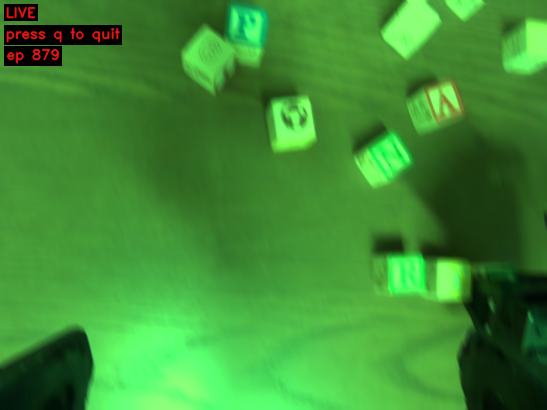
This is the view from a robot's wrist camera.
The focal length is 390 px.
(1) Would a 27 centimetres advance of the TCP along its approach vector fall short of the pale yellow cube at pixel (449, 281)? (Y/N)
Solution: N
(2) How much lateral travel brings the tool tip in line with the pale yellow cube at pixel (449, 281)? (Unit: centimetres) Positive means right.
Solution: 14.1
